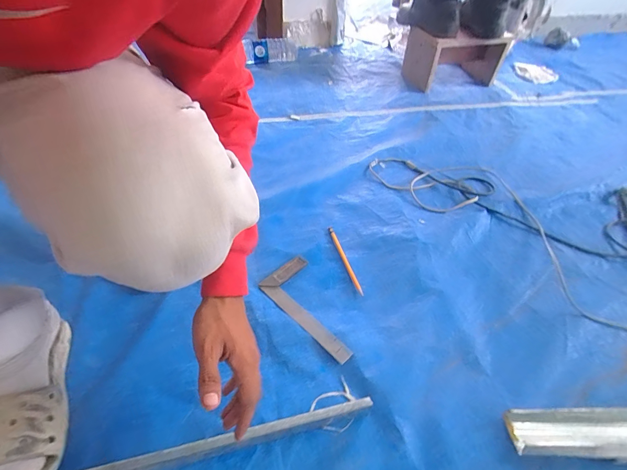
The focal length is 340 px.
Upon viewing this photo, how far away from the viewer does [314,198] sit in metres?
0.768

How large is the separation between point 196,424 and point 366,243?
0.429 m

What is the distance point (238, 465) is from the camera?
0.426 meters

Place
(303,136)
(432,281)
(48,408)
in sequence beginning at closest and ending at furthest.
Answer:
(48,408) < (432,281) < (303,136)

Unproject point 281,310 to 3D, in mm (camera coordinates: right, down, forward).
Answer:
(-54, 128, 569)

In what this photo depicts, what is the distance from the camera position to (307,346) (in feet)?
1.743

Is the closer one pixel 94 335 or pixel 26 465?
pixel 26 465

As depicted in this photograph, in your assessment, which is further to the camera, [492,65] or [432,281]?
[492,65]

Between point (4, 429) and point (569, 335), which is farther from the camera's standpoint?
point (569, 335)

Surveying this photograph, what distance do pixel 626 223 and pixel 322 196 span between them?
2.249 feet

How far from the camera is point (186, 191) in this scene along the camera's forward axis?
210 millimetres

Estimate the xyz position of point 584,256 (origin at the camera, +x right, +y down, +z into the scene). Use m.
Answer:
(0.559, 0.044, 0.691)

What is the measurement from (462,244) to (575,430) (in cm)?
34.9

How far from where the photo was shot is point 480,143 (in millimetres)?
965

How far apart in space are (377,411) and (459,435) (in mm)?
108

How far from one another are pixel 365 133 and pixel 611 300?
2.219 feet

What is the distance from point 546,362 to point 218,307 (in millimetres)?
510

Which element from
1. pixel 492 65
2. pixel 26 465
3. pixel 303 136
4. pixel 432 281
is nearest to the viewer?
pixel 26 465

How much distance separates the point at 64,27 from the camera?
0.216 m

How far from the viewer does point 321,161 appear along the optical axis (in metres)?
0.878

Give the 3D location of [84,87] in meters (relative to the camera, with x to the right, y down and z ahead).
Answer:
(-0.158, -0.102, 0.232)

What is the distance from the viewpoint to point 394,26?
1566 mm

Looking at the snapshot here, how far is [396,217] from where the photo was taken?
2.413 feet
